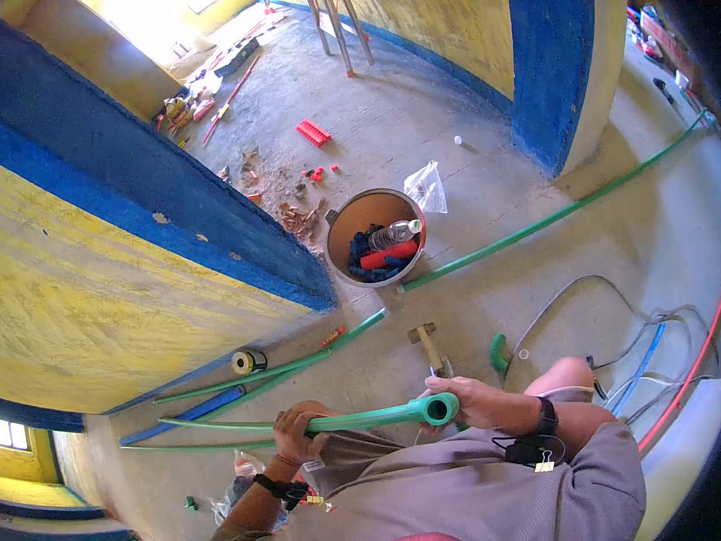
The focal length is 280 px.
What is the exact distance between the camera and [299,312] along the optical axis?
2.593ft

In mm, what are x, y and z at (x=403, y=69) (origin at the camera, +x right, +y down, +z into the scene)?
(263, -1046, 1168)

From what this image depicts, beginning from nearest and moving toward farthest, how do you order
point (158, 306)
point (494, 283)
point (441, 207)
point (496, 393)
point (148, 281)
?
1. point (496, 393)
2. point (148, 281)
3. point (158, 306)
4. point (494, 283)
5. point (441, 207)

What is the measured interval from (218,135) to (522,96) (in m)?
1.76

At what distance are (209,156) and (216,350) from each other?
4.170ft

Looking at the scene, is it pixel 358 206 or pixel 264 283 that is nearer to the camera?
pixel 264 283

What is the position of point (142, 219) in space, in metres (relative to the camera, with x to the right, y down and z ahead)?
(-0.307, -0.073, 0.299)

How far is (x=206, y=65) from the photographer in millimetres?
2384

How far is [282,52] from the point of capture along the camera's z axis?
5.496 ft

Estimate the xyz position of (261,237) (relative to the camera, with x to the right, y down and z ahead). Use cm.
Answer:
(-22.3, -7.5, 59.7)

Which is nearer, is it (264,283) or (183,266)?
(183,266)

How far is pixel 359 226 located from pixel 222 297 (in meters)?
0.50

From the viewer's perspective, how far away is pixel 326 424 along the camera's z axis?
409 millimetres

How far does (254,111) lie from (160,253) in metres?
1.51

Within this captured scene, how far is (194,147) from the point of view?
1.54 meters

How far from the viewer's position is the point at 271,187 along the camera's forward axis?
118.4 centimetres

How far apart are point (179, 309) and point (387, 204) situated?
28.00 inches

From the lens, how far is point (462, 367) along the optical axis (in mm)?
729

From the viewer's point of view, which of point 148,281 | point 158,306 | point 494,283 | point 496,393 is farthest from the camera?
point 494,283

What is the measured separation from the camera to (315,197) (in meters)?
1.08

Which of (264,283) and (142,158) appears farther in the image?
(264,283)

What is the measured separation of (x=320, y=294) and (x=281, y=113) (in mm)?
1164

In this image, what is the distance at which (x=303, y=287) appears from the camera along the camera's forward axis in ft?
2.30
